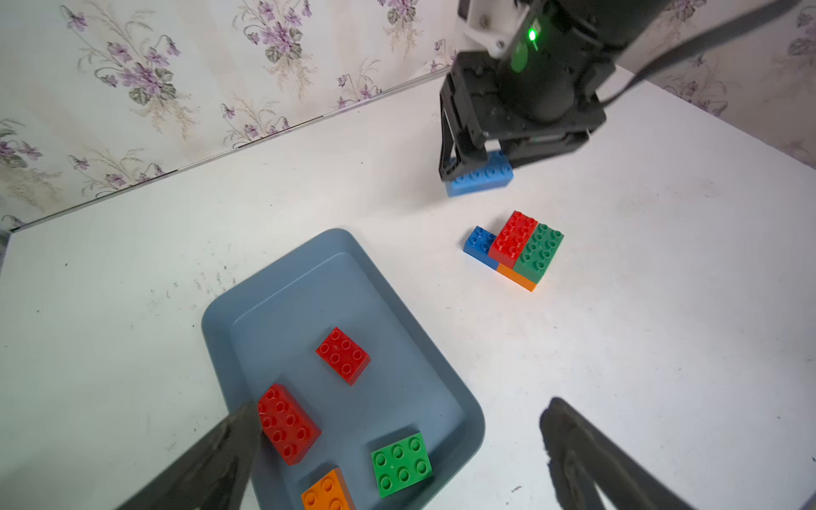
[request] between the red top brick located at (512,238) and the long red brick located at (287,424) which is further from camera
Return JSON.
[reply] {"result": "red top brick"}
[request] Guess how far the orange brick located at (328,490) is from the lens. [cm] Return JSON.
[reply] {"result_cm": 24}
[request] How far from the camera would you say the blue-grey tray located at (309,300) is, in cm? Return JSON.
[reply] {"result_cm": 36}
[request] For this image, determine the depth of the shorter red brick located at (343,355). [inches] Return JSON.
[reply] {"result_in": 12}
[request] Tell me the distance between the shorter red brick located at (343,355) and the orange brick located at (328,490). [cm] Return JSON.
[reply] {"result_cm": 10}
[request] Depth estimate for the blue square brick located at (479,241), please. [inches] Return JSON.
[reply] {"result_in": 14}
